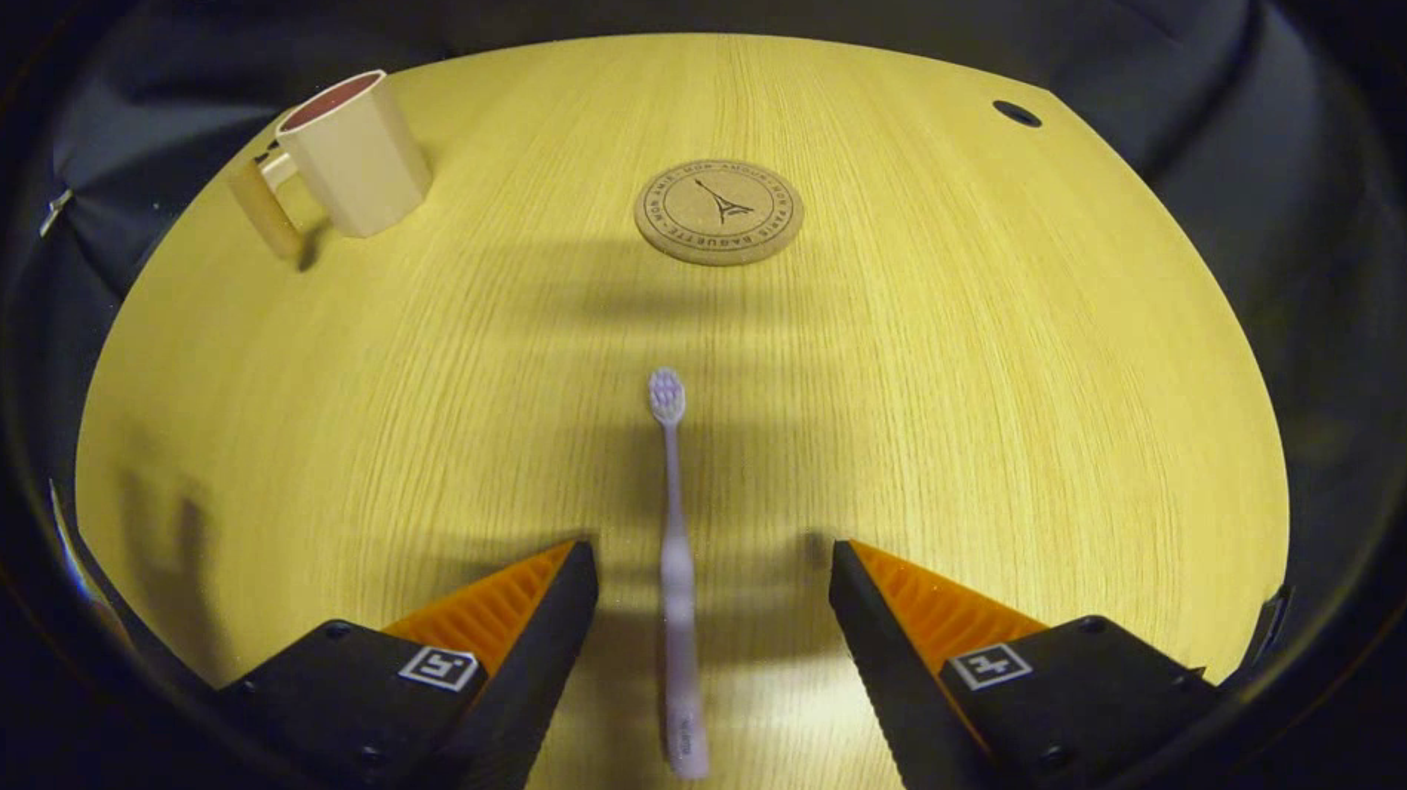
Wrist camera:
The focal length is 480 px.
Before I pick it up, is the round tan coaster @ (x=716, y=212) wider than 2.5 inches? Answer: Yep
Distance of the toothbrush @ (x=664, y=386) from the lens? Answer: Roughly 7.5 inches
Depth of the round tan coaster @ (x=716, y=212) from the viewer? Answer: Roughly 9.7 inches
